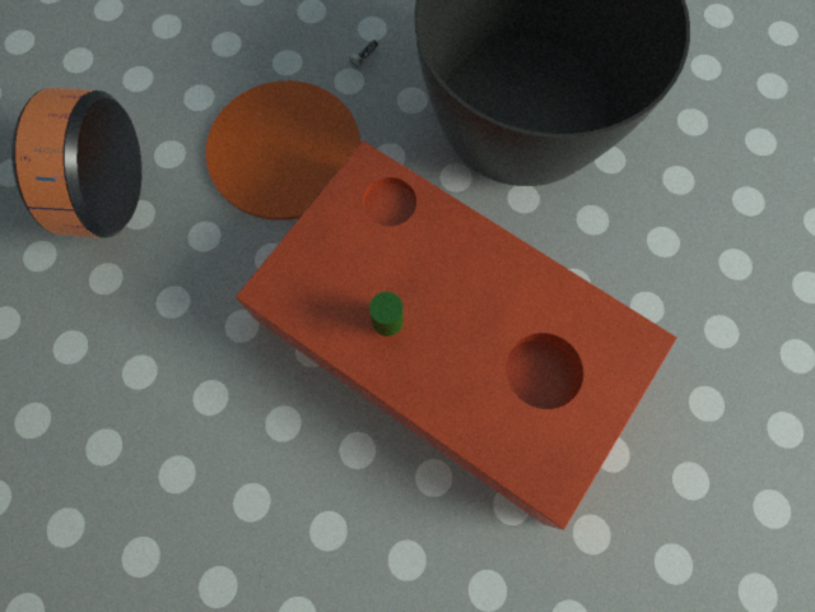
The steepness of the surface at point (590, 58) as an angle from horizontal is 72 deg.
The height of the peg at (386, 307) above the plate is 3cm.
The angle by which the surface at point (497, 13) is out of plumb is 15 deg.
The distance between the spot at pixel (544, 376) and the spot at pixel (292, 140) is 23cm.
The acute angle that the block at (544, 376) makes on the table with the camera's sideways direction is 35 deg.
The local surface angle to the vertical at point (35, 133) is 82 deg.
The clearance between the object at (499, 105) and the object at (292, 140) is 5cm.
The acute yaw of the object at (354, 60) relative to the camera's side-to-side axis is 50 deg.
